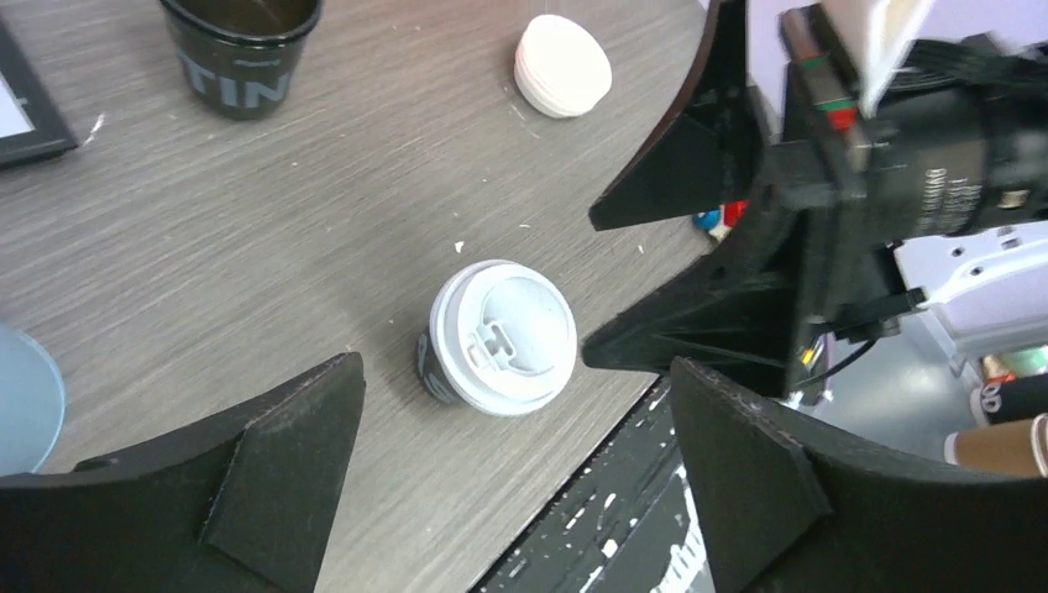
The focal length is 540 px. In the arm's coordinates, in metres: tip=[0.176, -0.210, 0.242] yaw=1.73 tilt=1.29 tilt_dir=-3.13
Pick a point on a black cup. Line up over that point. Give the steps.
Black cup: at (237, 36)
Where the gripper would land: (355, 446)
Offset right in the image ≈ -0.104 m
Offset up in the image ≈ 0.196 m
Image right, in the arm's axes = (cos(yaw), sin(yaw)) = (cos(1.73), sin(1.73)) = (-0.159, 0.987)
Image up, in the arm's axes = (-sin(yaw), cos(yaw)) = (-0.987, -0.159)
Move = offset right × image right + offset up × image up = -0.104 × (-0.159, 0.987) + 0.196 × (-0.987, -0.159) = (-0.177, -0.134) m
Goal = tip + move = (0.176, -0.210) + (-0.177, -0.134) = (-0.001, -0.344) m
Length of the move = √((-0.177)² + (-0.134)²) = 0.222 m
Already lined up (within 0.02 m)? 0.222 ≥ 0.02, so no
